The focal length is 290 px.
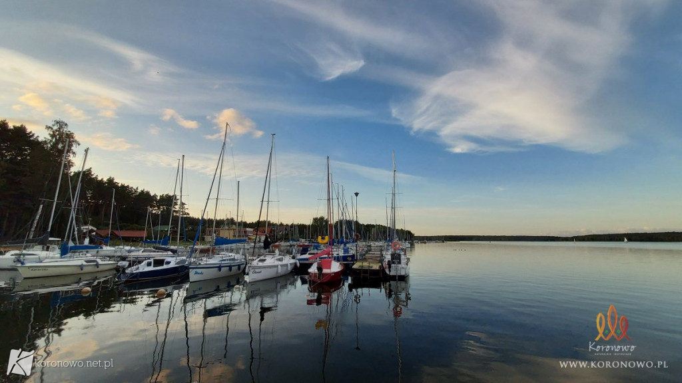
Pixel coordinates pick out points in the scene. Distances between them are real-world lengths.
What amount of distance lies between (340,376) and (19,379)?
10685mm

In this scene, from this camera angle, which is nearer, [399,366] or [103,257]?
[399,366]

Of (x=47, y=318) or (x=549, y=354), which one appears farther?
(x=47, y=318)

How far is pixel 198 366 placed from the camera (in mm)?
10969

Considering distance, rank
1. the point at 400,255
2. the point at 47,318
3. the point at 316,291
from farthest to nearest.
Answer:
the point at 400,255
the point at 316,291
the point at 47,318

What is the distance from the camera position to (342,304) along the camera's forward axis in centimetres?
2231

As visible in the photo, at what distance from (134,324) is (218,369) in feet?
28.9

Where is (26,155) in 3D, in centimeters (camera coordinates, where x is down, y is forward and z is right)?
(-729, 5994, -6438)

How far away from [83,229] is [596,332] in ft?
261

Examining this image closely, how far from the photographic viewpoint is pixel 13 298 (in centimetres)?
2141

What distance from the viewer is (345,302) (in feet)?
74.8

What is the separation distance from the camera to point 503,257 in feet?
242

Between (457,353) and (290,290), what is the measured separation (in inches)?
734

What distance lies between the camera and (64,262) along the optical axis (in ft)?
109

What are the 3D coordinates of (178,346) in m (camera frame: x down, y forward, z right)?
(6.89, 12.98, -7.21)

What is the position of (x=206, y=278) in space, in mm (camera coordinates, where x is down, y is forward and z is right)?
(9707, 32469, -14948)

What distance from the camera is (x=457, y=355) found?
12.4 metres

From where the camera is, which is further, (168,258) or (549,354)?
(168,258)

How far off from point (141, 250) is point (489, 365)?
176 feet

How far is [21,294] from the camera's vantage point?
22.6 metres

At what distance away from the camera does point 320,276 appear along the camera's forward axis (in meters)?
30.5

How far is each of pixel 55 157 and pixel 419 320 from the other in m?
75.3

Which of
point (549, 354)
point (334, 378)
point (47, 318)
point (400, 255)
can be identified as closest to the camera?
point (334, 378)
